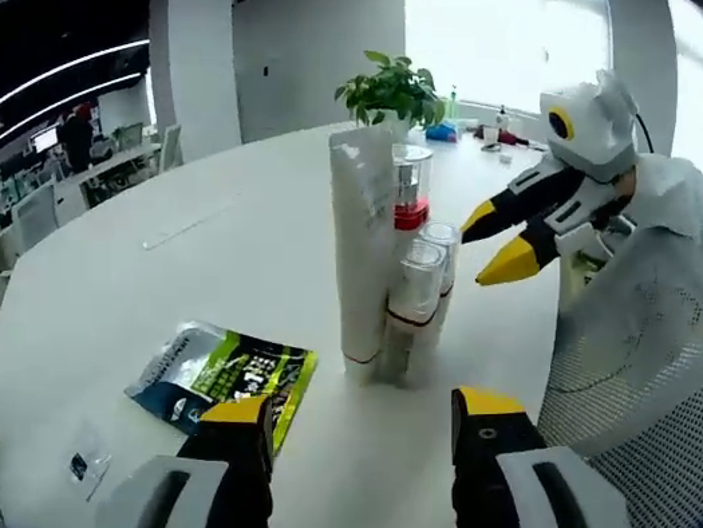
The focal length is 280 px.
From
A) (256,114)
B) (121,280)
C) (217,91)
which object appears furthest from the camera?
(256,114)

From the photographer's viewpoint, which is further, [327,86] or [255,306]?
[327,86]

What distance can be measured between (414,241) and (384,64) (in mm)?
1030

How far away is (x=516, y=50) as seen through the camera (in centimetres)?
147.3

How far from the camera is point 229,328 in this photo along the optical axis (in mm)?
268

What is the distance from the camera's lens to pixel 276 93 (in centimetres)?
283.4

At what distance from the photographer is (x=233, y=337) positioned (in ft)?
0.844

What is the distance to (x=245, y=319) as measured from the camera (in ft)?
0.916

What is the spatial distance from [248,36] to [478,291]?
396.9 centimetres

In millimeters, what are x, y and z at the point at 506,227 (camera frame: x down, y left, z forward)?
(-33, -139, 227)

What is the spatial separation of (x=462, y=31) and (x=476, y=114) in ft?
2.531

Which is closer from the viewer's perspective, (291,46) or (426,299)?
(426,299)

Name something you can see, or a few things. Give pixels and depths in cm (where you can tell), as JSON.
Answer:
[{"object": "white mesh chair", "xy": [648, 385]}, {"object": "tall white tube", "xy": [360, 251], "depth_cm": 14.3}, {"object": "red-collared pump bottle", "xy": [410, 190], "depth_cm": 18.0}, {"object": "small packet", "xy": [89, 463]}, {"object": "potted plant", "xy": [387, 83], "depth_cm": 80.8}, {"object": "white round table", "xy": [119, 278], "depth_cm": 34.0}]

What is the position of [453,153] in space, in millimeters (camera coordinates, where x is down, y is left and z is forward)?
(-377, -347, 874)

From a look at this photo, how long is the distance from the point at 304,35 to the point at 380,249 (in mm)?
3266

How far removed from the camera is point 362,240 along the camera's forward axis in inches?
5.46

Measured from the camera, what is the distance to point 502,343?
24.3cm

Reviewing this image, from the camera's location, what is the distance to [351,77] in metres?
2.327
